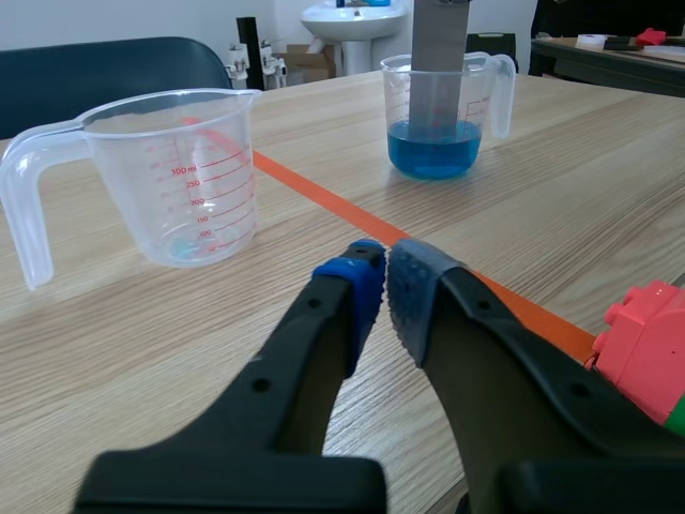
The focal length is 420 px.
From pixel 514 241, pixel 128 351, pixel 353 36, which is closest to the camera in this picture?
pixel 128 351

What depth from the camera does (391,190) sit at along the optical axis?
33.6 centimetres

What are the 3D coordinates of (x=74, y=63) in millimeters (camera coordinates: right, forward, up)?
(-420, 643, 311)

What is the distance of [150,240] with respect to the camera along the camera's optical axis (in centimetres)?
23.7

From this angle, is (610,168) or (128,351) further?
(610,168)

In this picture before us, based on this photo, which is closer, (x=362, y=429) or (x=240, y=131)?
(x=362, y=429)

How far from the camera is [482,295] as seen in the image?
105 mm

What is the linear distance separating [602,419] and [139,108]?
280 mm

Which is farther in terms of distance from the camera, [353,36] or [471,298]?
[353,36]

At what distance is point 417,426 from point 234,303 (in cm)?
11.5

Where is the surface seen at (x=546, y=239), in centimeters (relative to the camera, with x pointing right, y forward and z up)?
(12.8, 26.8, 1.6)

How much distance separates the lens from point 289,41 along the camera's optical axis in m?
2.421

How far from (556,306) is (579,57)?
855mm

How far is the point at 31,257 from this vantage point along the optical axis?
22.2 centimetres

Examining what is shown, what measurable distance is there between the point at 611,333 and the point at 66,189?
407 millimetres

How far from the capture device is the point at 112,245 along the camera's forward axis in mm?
278

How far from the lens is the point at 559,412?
70mm

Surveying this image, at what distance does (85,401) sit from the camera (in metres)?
0.172

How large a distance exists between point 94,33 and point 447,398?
89.49 inches

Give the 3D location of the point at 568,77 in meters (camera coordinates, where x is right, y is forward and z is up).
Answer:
(0.476, 0.890, 0.400)

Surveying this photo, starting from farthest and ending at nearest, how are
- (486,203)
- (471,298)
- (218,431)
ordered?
(486,203) > (471,298) > (218,431)

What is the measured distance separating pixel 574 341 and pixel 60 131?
27.0cm

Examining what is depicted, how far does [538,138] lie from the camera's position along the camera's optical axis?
0.433 metres
